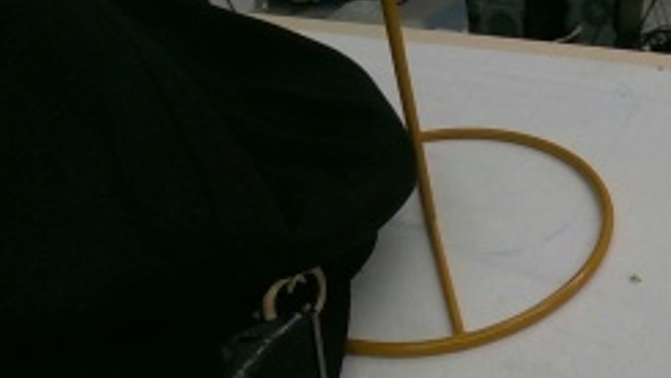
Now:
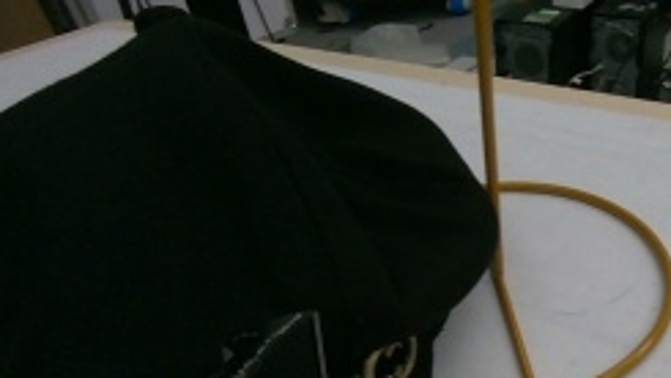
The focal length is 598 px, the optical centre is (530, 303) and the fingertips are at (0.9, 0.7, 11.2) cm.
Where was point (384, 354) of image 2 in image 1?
[285, 289]
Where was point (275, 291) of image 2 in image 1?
[141, 218]
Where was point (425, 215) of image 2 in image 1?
[332, 147]
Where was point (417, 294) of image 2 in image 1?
[314, 223]
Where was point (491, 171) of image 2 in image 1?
[408, 103]
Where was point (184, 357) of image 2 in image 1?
[40, 291]
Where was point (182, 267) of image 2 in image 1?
[41, 196]
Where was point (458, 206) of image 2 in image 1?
[369, 139]
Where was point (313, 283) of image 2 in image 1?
[184, 208]
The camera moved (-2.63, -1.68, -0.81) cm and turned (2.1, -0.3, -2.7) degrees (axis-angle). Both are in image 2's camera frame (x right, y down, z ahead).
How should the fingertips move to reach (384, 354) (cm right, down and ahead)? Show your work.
In image 1: (285, 289)
Lens distortion: small
Without the rotation = (285, 289) rotated by (-2.1, 0.3, 2.7) degrees = (289, 299)
Parallax in x = 289 − 384 = -95 px
Pixels from centre = 289 − 530 = -241 px
Depth = (focal length × move right − pixels from centre × move ahead) ÷ parallax = (598 × (-2.63) − (-241) × (-0.81)) ÷ (-95) = (-1572.74 − 195.21) ÷ (-95) = -1767.95 ÷ (-95) = 18.6 cm
Right of the camera = (x − centre x) × depth ÷ focal length = (384 − 530) × 18.6 ÷ 598 = -4.5 cm
Down from the camera = (y − centre y) × depth ÷ focal length = (354 − 303) × 18.6 ÷ 598 = 1.6 cm
From the fingertips = (right, down, depth) − fingertips = (-4.5, 1.6, 18.6) − (0.9, 0.7, 11.2) = (-5.4, 0.9, 7.4) cm
Between the fingers? no
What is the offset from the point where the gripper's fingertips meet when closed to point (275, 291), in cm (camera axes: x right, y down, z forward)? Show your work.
In image 1: (141, 218)
Lens distortion: small
Without the rotation = (141, 218) rotated by (-2.1, 0.3, 2.7) degrees = (151, 223)
Parallax in x = 151 − 275 = -124 px
Pixels from centre = 151 − 530 = -379 px
Depth = (focal length × move right − pixels from centre × move ahead) ÷ parallax = (598 × (-2.63) − (-379) × (-0.81)) ÷ (-124) = (-1572.74 − 306.99) ÷ (-124) = -1879.73 ÷ (-124) = 15.2 cm
Right of the camera = (x − centre x) × depth ÷ focal length = (275 − 530) × 15.2 ÷ 598 = -6.5 cm
Down from the camera = (y − centre y) × depth ÷ focal length = (291 − 303) × 15.2 ÷ 598 = -0.3 cm
From the fingertips = (right, down, depth) − fingertips = (-6.5, -0.3, 15.2) − (0.9, 0.7, 11.2) = (-7.4, -1.0, 4.0) cm
Between the fingers? no
